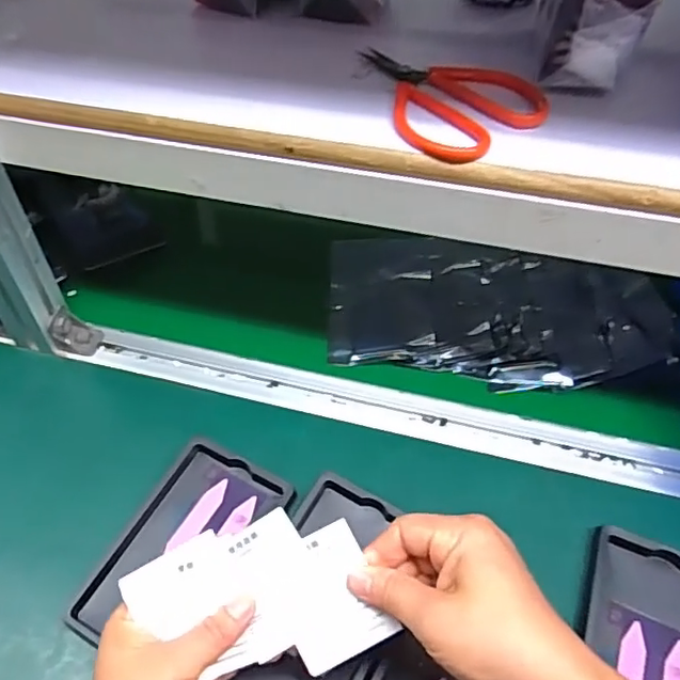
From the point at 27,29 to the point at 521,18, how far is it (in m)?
0.36

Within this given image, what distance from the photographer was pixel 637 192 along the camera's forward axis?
0.36m

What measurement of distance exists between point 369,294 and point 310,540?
0.30m

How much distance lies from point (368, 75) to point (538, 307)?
254 mm

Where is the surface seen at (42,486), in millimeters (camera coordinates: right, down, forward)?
(-231, 114, 460)

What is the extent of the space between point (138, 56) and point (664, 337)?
499mm

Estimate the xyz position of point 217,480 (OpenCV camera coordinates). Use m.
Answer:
(-0.095, 0.109, 0.471)

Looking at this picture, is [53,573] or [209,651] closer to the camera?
[209,651]

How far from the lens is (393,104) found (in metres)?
0.39

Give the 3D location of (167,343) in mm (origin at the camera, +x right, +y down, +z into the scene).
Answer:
(-160, 3, 561)

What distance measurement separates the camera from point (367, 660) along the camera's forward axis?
0.39 m

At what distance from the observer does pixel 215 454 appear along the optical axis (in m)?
0.47

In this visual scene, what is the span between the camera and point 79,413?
0.51 metres

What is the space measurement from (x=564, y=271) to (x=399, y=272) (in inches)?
5.76

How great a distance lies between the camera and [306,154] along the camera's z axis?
0.38 m

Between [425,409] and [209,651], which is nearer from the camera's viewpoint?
[209,651]

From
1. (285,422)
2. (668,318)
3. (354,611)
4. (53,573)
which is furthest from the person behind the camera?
(668,318)

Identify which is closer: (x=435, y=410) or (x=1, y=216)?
(x=1, y=216)

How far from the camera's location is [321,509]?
1.536 feet

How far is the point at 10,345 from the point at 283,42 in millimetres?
351

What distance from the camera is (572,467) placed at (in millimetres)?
514

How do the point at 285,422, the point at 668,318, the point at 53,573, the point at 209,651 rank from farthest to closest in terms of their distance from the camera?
the point at 668,318, the point at 285,422, the point at 53,573, the point at 209,651

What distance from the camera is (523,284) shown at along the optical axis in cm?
57.1
